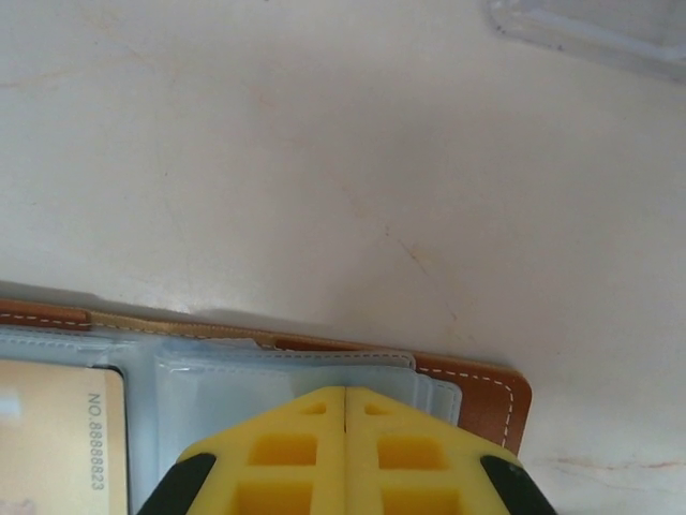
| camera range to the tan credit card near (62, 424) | 9.3 cm. |
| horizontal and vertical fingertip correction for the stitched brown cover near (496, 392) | Right by 3.4 cm, up by 0.2 cm. |
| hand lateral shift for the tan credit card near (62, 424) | Left by 6.3 cm. |
